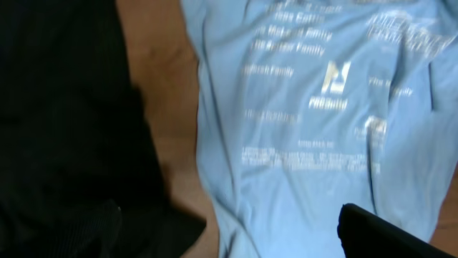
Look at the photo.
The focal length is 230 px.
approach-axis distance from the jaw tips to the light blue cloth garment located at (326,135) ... 9.1 in
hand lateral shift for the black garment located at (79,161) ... Left 7.9 in
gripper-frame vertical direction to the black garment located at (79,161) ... Down
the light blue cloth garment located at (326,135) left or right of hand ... Right
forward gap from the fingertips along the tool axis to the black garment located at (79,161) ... 7.3 in
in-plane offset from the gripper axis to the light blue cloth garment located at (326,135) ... Right 5.6 in and down 3.3 in
